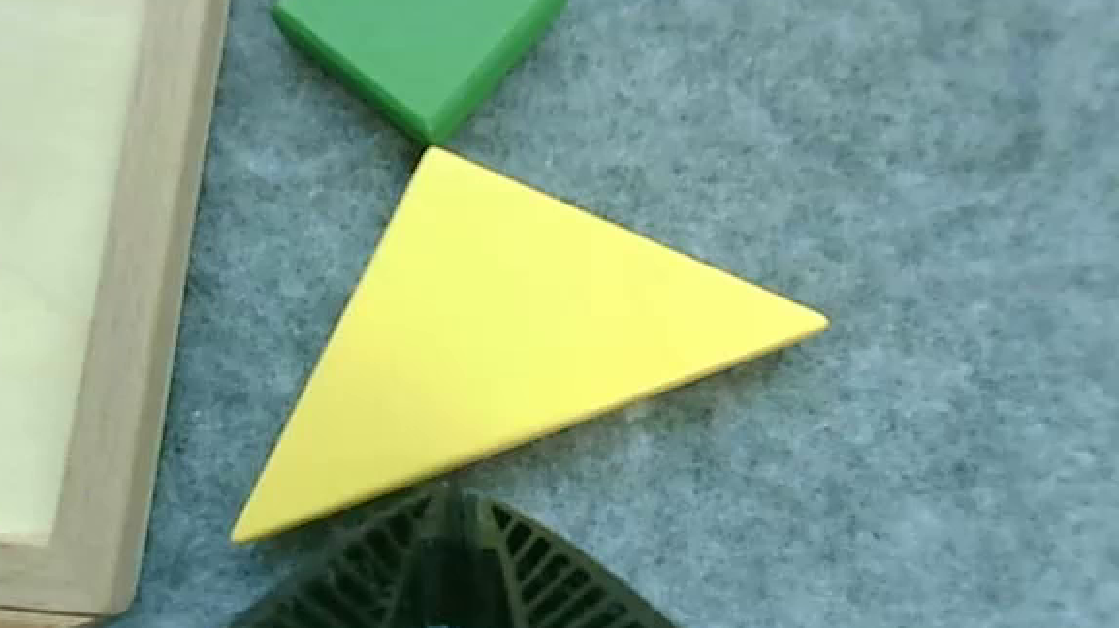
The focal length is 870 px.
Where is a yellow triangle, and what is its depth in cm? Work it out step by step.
Position in the image: (509, 316)
Edge pixels: (426, 151), (533, 438)
Size in the image = √((533 - 426)² + (438 - 151)²) = 306 px
Actual size ≈ 4.8 cm
Distance = focal length · actual size / size in the image = 870 · 4.8 / 306 = 13.6 cm
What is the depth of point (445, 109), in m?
0.138
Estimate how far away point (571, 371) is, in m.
0.129
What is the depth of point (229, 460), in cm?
13.8
